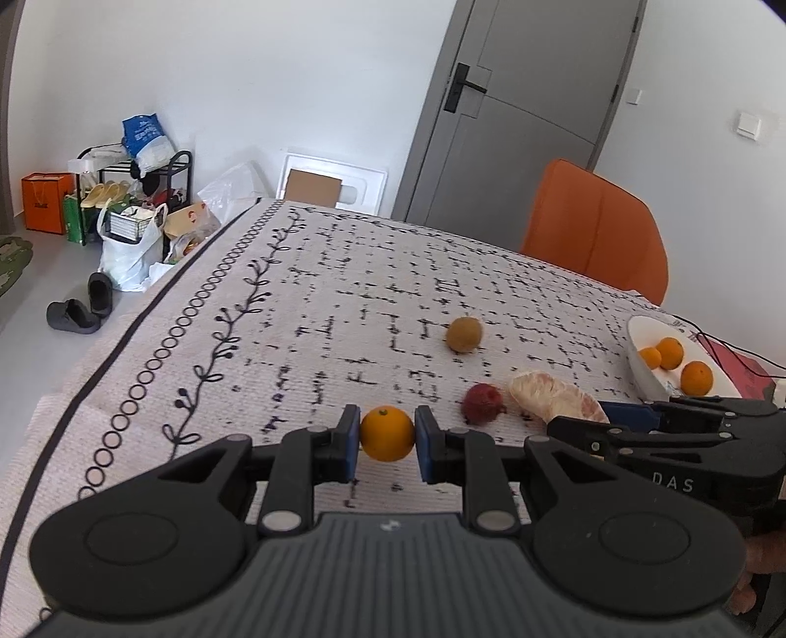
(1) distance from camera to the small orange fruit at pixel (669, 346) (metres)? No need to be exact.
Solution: 0.32 metres
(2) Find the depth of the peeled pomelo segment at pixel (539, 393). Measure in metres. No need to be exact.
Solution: 0.21 metres
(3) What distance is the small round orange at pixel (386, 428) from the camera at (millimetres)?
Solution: 129 millimetres
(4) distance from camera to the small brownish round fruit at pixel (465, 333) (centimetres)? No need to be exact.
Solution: 25 centimetres
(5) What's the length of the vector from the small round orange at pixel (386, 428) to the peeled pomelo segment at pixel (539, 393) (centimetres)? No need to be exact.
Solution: 13 centimetres
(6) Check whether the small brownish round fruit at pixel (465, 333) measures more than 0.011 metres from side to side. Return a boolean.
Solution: true
